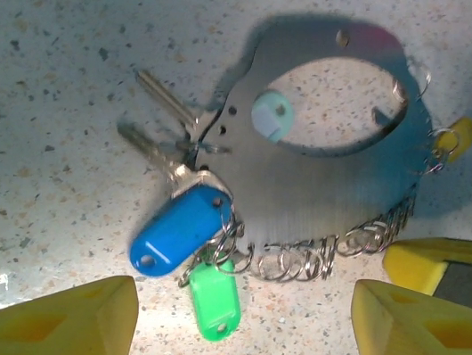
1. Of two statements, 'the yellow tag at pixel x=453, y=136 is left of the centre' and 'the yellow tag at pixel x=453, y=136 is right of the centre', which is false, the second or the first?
the first
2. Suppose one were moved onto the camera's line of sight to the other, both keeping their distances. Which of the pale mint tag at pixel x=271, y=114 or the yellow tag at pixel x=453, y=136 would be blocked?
the yellow tag
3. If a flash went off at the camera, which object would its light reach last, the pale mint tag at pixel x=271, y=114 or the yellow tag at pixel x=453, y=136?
the yellow tag
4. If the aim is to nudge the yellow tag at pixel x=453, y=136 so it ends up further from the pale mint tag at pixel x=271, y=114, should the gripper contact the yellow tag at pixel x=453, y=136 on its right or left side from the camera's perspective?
left
